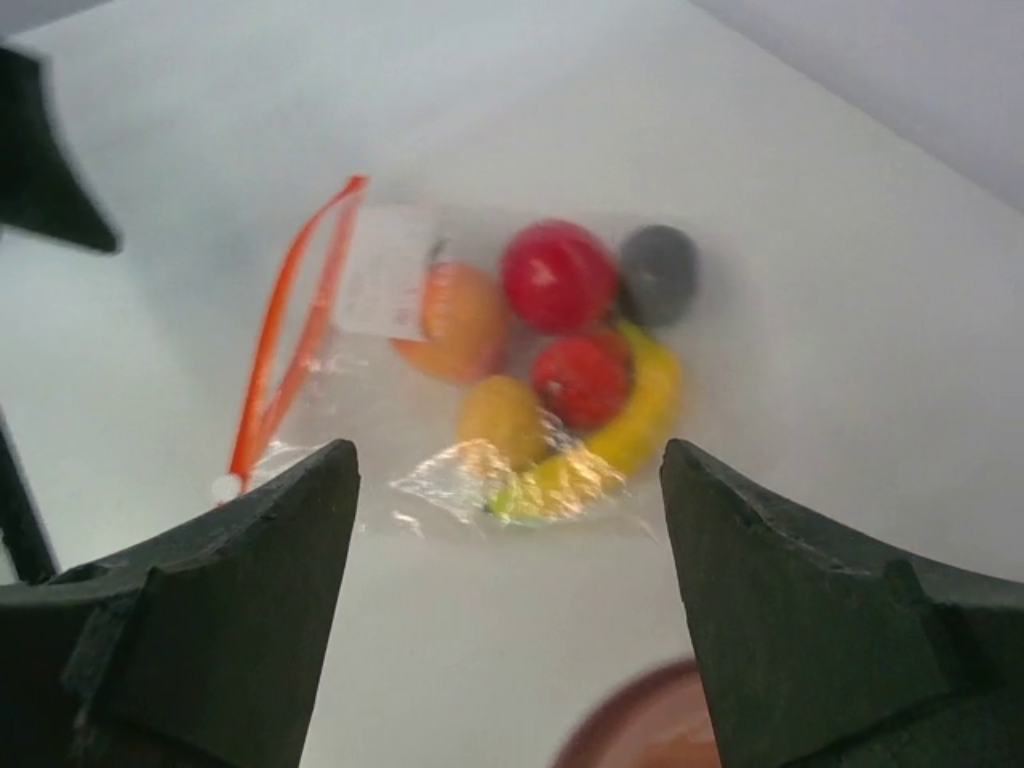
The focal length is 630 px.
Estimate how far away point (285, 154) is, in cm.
52.9
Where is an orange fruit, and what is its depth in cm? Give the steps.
Location: (464, 320)
Opposite edges: (433, 375), (486, 274)
Apparent size = √((486 - 433)² + (375 - 274)²) = 114 px
Actual size ≈ 7.0 cm
Depth = focal length · actual size / apparent size = 630 · 7.0 / 114 = 38.7 cm
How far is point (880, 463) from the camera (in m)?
0.39
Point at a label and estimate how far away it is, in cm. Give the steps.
Location: (392, 244)
Opposite edges: (346, 263), (423, 275)
Apparent size = √((423 - 346)² + (275 - 263)²) = 78 px
Actual size ≈ 4.9 cm
Depth = focal length · actual size / apparent size = 630 · 4.9 / 78 = 39.6 cm
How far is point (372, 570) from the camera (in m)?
0.36
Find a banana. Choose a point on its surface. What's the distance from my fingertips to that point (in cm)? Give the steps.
Where the fingertips would meet: at (509, 454), depth ≈ 14.9 cm
Banana: at (578, 476), depth ≈ 35.6 cm
Forward = object depth - fingertip depth = 35.6 - 14.9 = 20.7 cm
Right of the fingertips ≈ 3.7 cm
Down from the fingertips ≈ 3.6 cm
Distance = √(forward² + right² + down²) = √(20.7² + 3.7² + 3.6²) = 21.3 cm
